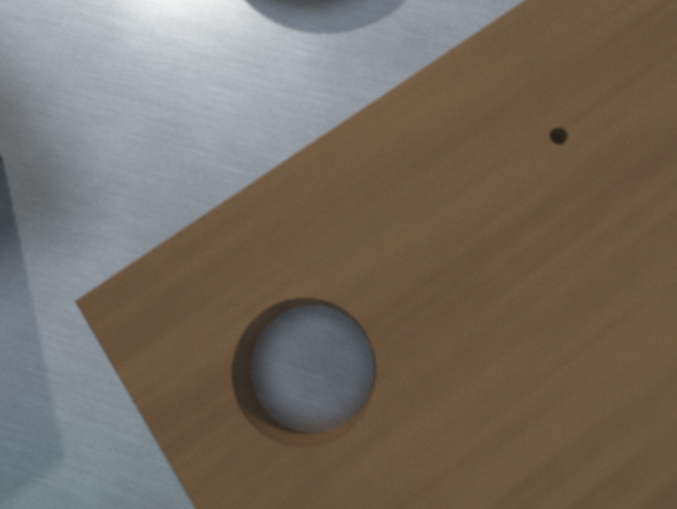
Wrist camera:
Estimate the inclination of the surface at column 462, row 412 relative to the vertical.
90 degrees
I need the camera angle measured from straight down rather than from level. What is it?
9 degrees
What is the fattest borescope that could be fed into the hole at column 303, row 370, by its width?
3cm
